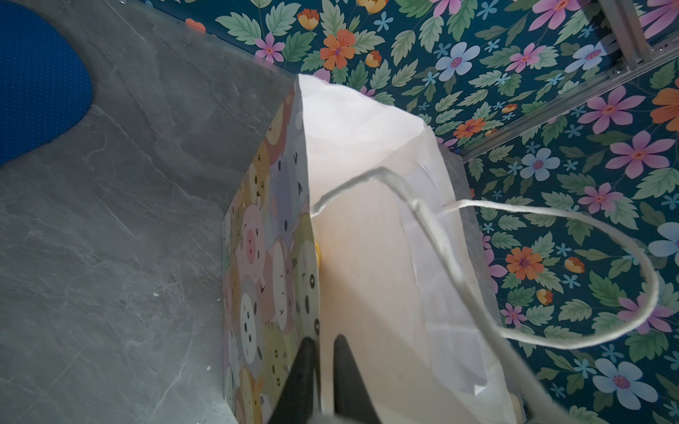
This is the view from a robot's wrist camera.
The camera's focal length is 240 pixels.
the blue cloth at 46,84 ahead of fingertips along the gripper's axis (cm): 23.9
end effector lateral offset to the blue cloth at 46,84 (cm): 31.0 to the left
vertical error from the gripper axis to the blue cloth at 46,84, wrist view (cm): 9.2 up
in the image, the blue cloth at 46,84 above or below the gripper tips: above
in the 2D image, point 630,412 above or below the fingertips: below
